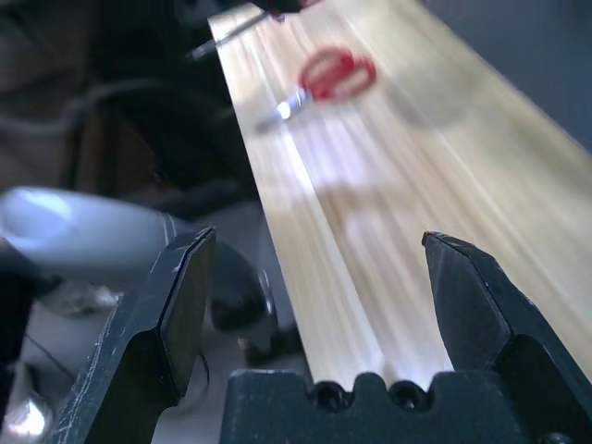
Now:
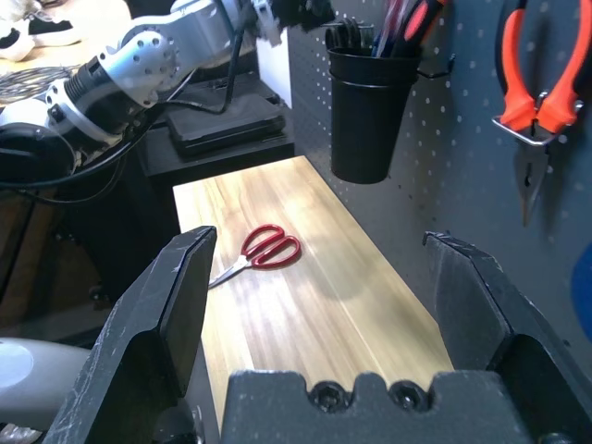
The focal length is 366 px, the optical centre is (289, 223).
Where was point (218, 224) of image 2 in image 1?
[266, 55]
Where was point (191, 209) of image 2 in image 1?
[235, 47]
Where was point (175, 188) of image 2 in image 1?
[211, 22]
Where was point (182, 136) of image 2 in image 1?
out of view
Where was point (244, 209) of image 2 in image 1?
[297, 34]
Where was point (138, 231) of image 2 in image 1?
[182, 96]
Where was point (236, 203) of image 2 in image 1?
[286, 29]
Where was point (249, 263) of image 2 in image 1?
[309, 96]
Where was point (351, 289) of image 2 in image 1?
[448, 115]
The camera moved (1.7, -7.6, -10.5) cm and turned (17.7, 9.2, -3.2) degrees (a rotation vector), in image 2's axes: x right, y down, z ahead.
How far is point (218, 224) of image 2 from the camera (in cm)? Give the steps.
Match in image 1: (266, 55)
Lens distortion: small
With the camera's turn undone = (266, 55) rotated by (-17.7, -9.2, 3.2) degrees = (216, 174)
Parallax in y = 174 − 224 = -50 px
Pixels from centre = 174 − 223 = -49 px
Depth = (focal length × move down − pixels from centre × move ahead) / parallax = (366 × (-7.6) − (-49) × (-10.5)) / (-50) = (-2781.6 − 514.5) / (-50) = -3296.1 / (-50) = 65.9 cm
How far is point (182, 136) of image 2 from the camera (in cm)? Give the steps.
Match in image 1: out of view, so can't triangulate
Estimated depth ≈ 106.1 cm
